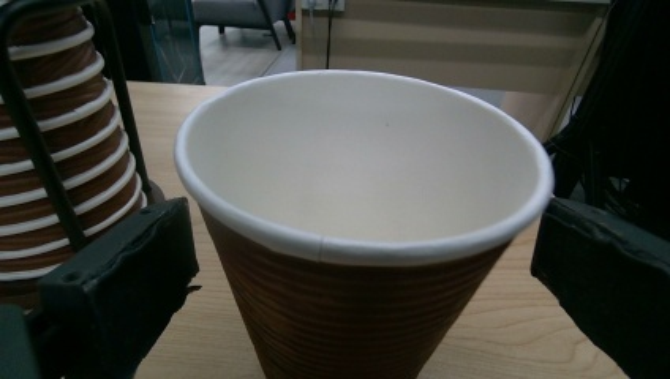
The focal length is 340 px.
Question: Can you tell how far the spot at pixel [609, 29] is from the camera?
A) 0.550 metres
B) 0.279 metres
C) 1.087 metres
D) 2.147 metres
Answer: C

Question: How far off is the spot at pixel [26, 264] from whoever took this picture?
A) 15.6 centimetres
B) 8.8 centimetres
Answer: A

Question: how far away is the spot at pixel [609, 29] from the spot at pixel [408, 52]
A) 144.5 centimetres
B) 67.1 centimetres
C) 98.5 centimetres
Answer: B

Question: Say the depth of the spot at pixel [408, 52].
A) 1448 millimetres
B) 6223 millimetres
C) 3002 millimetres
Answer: A

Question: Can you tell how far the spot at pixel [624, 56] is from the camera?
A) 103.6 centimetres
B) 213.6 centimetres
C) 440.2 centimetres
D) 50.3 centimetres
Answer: A

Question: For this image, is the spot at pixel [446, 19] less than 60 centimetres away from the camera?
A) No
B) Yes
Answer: A

